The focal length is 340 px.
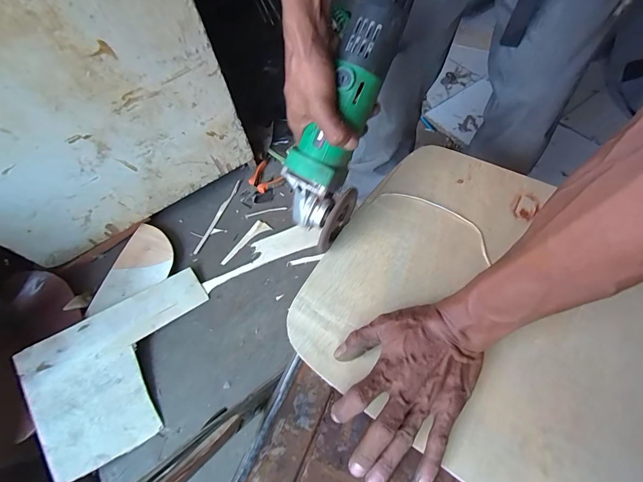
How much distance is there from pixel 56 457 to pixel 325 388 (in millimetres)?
645

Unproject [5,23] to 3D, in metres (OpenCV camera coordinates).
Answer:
(-0.480, -0.331, 0.520)

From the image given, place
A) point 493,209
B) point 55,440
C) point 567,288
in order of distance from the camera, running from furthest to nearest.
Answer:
1. point 55,440
2. point 493,209
3. point 567,288

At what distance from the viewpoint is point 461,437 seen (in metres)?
0.320

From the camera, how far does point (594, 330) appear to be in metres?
0.352

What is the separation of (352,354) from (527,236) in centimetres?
19.6

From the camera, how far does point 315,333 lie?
0.375 metres

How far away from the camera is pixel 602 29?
413 millimetres

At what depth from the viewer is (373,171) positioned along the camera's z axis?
675mm

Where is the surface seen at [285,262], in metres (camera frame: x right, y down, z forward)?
(-0.093, 0.054, 0.886)

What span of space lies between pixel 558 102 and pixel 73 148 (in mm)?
872

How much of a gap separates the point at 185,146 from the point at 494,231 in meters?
0.735

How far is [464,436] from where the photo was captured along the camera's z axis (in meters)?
0.320

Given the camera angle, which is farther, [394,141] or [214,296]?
[214,296]

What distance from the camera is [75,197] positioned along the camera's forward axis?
776mm

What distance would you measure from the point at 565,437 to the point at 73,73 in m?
0.874

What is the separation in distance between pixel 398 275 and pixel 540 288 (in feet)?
0.570

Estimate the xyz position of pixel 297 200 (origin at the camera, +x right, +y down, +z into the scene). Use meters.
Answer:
(-0.028, -0.049, 0.404)

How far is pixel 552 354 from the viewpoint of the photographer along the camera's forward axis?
350mm

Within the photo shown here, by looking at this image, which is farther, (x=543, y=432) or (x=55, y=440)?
(x=55, y=440)

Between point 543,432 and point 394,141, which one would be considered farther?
point 394,141

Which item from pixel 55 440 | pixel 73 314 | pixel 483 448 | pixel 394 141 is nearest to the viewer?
pixel 483 448

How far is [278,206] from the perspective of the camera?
978mm
